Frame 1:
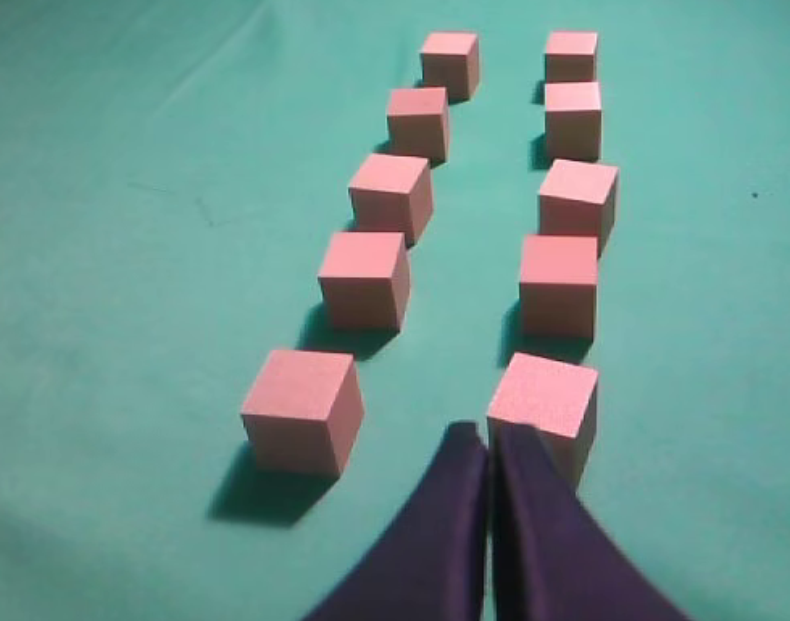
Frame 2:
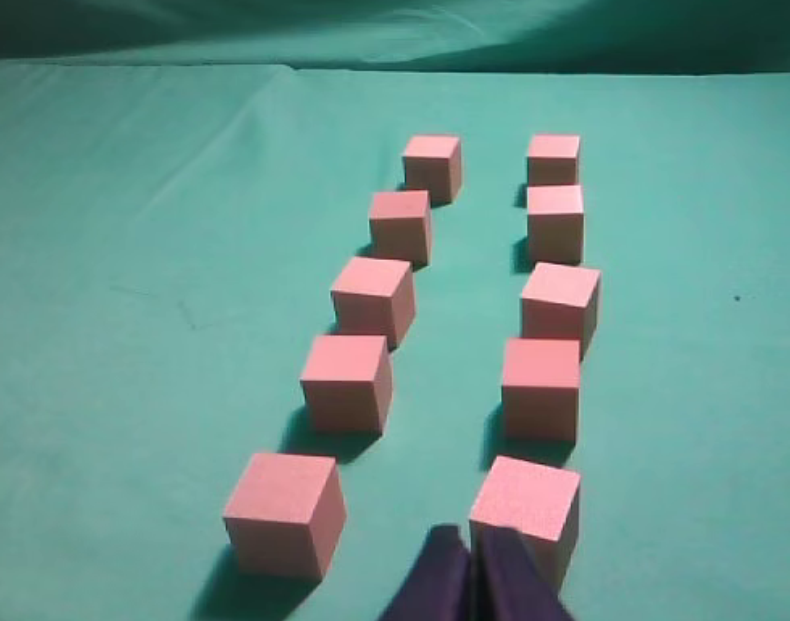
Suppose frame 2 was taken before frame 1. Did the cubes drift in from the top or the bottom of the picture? the bottom
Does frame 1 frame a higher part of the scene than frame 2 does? no
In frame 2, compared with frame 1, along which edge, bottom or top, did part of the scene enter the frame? top
